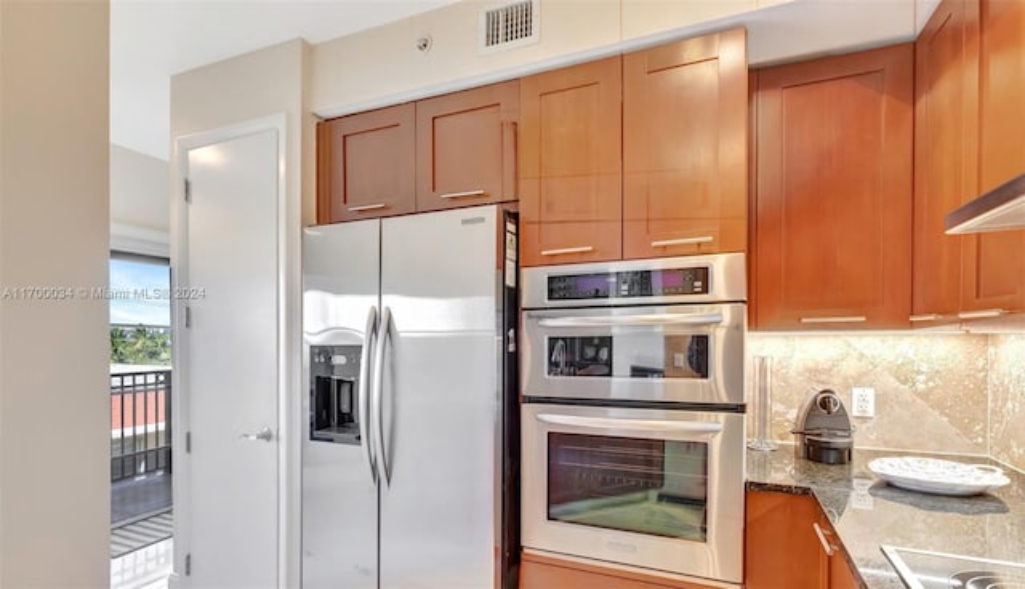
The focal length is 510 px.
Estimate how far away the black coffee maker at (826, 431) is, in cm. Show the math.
Edge pixels: (823, 389), (823, 463)
Real span: about 25.7 cm
Apparent span = 463 - 389 = 74 px
Depth = focal length * real span / apparent span = 510 * 25.7 / 74 = 177.1 cm
